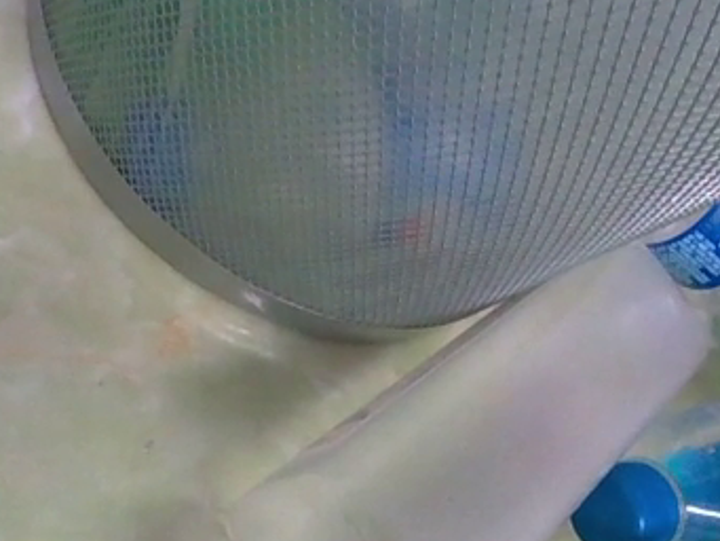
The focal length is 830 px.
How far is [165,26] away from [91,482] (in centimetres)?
11.9

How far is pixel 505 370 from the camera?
24.0 centimetres

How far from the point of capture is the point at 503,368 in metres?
0.240

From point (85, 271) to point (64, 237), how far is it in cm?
1.2

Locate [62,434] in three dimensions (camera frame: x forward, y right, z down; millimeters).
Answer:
(215, -79, 43)

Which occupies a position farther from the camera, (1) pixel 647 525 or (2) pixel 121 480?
(1) pixel 647 525

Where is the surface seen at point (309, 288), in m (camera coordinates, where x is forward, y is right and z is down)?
(0.247, -0.015, 0.005)

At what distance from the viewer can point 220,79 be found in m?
0.196

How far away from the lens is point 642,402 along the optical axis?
26.6 centimetres

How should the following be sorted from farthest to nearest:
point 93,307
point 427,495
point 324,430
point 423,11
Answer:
1. point 324,430
2. point 93,307
3. point 427,495
4. point 423,11

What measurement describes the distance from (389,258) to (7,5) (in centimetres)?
15.0

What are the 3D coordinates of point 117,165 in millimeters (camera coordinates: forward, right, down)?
(239, -71, -31)

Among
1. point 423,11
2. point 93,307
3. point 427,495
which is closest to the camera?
point 423,11

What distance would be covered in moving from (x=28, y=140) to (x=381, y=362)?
134 millimetres

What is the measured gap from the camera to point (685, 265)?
370 millimetres

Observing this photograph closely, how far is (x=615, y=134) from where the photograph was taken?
17.6cm

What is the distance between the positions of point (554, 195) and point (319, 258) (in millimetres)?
68

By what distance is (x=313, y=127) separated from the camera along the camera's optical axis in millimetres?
193

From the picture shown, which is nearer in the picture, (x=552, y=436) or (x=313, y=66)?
(x=313, y=66)

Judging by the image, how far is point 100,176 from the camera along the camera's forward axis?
24.6cm

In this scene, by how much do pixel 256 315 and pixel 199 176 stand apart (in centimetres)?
5.9

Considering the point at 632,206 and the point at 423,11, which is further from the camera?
the point at 632,206

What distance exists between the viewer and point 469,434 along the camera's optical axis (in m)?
0.221
